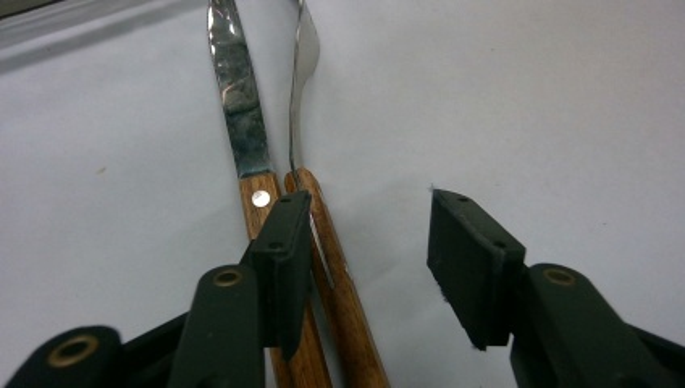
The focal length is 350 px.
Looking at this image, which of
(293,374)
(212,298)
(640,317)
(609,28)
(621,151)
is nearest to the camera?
(212,298)

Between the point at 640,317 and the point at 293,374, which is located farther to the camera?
the point at 640,317

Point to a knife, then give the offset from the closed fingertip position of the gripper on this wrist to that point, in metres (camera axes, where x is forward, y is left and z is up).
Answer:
(238, 97), offset (0.026, 0.051, 0.046)

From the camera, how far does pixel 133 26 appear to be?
0.498 feet

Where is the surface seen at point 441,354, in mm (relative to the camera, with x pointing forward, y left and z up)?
(115, -33, -53)

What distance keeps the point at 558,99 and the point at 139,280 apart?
0.181 m

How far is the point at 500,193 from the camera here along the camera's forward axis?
0.136 m

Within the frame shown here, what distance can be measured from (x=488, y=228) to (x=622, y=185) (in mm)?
104

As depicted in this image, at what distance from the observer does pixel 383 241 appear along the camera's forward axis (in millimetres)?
127

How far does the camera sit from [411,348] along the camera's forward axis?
0.379 feet

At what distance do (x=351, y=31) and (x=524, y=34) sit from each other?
0.268 feet

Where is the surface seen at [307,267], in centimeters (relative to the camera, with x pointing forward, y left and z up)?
(8.9, 0.9, -1.9)

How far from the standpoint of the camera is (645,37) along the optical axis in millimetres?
168

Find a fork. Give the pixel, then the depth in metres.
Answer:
[304,65], 0.150 metres

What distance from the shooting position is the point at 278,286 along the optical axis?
0.068 metres

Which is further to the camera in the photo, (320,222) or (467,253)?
(320,222)

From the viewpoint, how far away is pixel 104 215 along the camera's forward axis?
0.404 feet

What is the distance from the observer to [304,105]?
0.144 metres

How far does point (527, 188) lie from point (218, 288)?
0.122 m
